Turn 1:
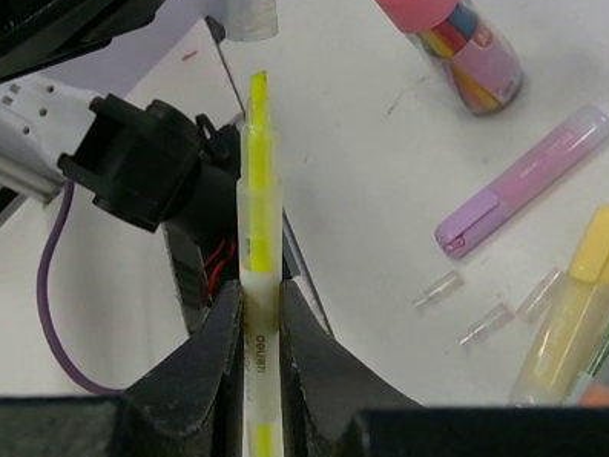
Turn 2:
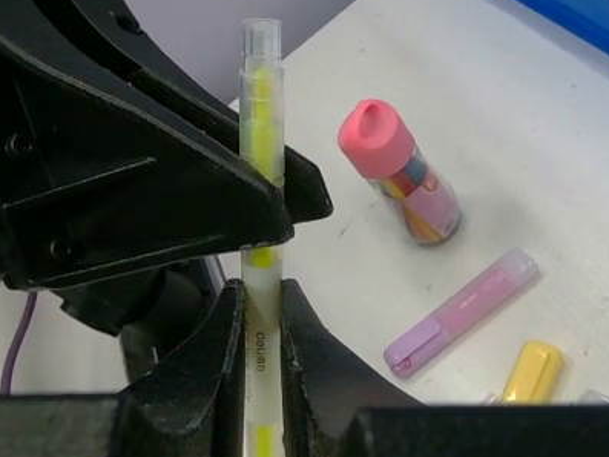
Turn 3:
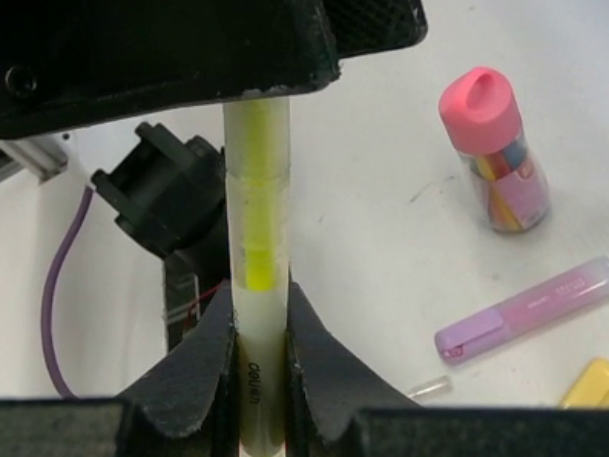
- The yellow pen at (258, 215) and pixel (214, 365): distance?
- 2.4 centimetres.
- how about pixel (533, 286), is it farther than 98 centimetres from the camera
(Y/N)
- N.
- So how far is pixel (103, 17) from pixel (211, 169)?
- 36.1 centimetres.
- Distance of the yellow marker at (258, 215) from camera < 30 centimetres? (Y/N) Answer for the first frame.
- Y.
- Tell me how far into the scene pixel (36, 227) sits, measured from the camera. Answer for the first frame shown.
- 76.0 centimetres.
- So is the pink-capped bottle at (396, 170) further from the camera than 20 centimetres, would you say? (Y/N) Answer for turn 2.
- Y.
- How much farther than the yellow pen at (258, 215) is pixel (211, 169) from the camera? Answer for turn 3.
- 34.8 centimetres.
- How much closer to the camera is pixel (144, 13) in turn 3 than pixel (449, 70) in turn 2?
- 45.9 centimetres.
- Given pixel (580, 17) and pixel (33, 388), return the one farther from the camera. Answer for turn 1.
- Pixel (33, 388).
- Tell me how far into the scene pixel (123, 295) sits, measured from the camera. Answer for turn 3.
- 57.7 centimetres.
